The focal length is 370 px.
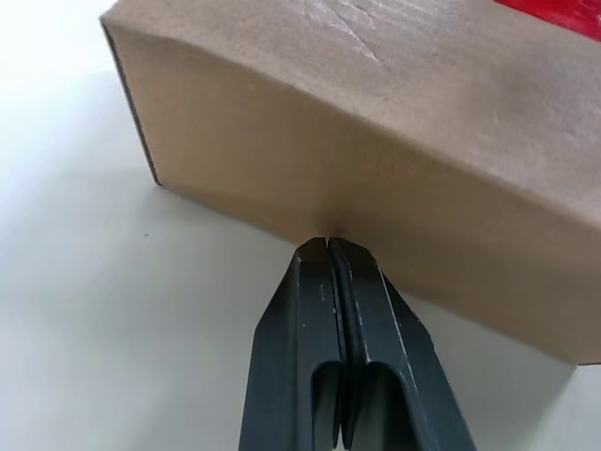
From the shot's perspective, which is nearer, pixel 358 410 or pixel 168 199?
pixel 358 410

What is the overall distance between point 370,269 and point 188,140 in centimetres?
4.8

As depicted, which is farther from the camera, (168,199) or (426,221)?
(168,199)

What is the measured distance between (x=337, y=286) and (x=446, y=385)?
0.080 feet

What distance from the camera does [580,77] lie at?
73mm

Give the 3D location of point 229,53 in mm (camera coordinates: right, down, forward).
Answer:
(-12, -29, 62)

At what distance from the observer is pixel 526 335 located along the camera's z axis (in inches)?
3.93

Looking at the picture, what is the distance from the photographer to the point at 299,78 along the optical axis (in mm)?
62

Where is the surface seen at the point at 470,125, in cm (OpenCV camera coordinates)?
(3.0, -1.8, 6.4)

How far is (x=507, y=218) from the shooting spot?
66mm

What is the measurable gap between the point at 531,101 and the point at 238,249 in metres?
0.076

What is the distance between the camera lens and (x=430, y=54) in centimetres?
7.0

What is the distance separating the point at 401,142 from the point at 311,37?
1.01 inches

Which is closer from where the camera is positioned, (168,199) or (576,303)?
(576,303)

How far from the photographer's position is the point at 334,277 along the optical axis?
71mm

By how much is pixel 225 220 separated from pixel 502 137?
7.2 cm

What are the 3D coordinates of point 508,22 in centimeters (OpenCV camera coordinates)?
(4.4, -4.3, 7.7)

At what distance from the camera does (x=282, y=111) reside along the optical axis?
2.58 inches

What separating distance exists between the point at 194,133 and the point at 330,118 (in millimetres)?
31

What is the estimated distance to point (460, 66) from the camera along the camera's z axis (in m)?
0.070

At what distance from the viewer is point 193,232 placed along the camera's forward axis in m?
0.104
